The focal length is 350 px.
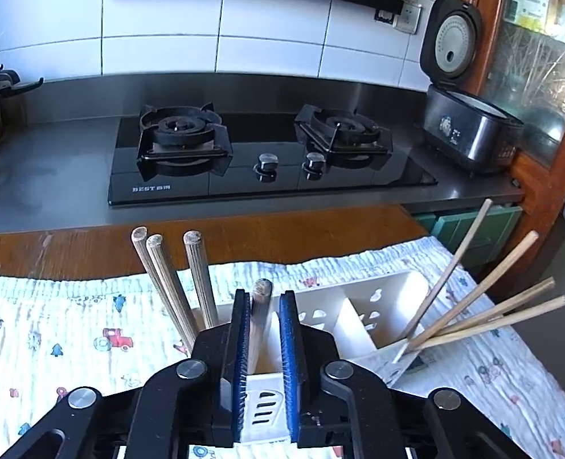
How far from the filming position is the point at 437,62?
36.70 inches

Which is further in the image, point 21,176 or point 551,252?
point 551,252

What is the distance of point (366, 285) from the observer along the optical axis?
0.916ft

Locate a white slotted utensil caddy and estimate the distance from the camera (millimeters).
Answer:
[375, 300], 295 millimeters

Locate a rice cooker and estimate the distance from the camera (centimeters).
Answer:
(466, 130), 85.7 centimeters

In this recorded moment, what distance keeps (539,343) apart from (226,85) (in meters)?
1.54

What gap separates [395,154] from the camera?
0.92 meters

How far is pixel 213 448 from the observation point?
0.883 feet

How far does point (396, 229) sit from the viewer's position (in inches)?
23.70

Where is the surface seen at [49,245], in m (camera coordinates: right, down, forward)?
(-0.343, 0.027, 0.437)

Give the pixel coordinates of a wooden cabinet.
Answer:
[557,16]

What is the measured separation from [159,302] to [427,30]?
102.0cm

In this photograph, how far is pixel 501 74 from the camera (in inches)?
38.39

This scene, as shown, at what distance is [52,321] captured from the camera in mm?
337

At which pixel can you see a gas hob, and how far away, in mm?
(261,164), 702 mm

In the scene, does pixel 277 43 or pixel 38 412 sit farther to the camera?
pixel 277 43

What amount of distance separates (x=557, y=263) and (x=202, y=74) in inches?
57.70

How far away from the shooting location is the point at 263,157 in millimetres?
709

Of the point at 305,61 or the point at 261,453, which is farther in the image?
the point at 305,61

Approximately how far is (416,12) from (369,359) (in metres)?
1.19

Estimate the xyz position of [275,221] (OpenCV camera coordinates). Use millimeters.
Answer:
(-12, -14, 574)

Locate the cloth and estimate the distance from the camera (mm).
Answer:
[33,357], 294 mm
